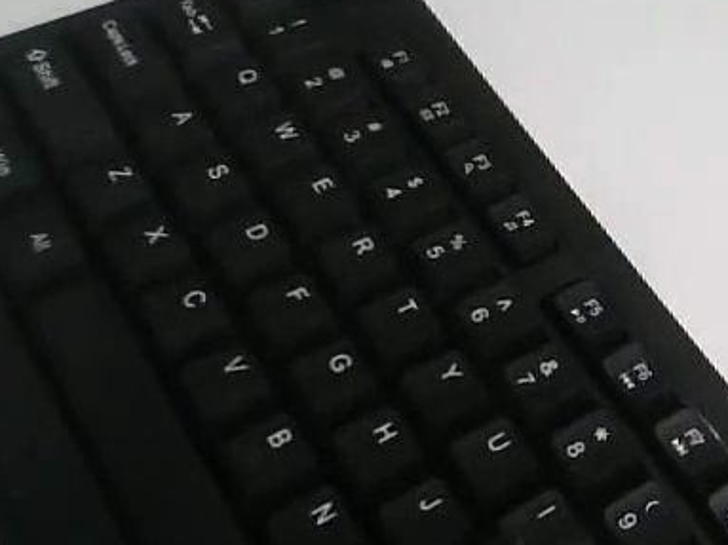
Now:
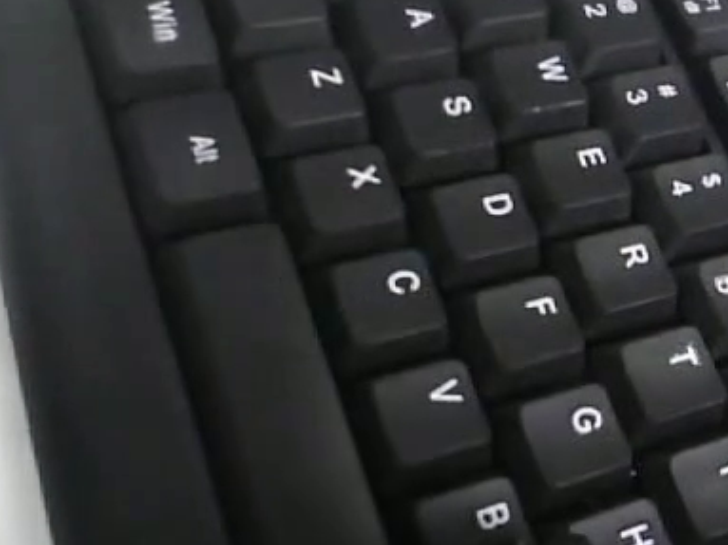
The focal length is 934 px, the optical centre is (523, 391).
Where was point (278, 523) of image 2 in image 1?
[129, 471]
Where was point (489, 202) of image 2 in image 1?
[251, 233]
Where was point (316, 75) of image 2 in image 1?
[113, 174]
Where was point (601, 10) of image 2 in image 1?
[319, 83]
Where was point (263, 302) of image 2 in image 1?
[97, 333]
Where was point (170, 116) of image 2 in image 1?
[13, 226]
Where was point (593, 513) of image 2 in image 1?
[351, 423]
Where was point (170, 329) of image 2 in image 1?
[38, 365]
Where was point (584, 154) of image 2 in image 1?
[317, 186]
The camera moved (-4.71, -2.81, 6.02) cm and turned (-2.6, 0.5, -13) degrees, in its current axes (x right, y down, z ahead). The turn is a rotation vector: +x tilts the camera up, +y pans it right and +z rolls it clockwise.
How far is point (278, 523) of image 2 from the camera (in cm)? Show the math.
Match in image 1: (129, 471)
Lens distortion: small
Without the rotation = (129, 471) rotated by (2.6, -0.5, 13) degrees = (117, 337)
Parallax in y = 337 - 523 = -186 px
Pixels from centre = 337 - 391 = -54 px
Depth = (focal length * move down - pixels from centre * move ahead) / parallax = (934 * (-2.81) - (-54) * 6.02) / (-186) = (-2624.54 - (-325.08)) / (-186) = -2299.46 / (-186) = 12.4 cm
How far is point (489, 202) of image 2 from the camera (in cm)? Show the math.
Match in image 1: (251, 233)
Lens distortion: small
Without the rotation = (251, 233) rotated by (2.6, -0.5, 13) degrees = (287, 130)
Parallax in x = 287 - 489 = -202 px
Pixels from centre = 287 - 523 = -236 px
Depth = (focal length * move right - pixels from centre * move ahead) / parallax = (934 * (-4.71) - (-236) * 6.02) / (-202) = (-4399.14 - (-1420.72)) / (-202) = -2978.42 / (-202) = 14.7 cm
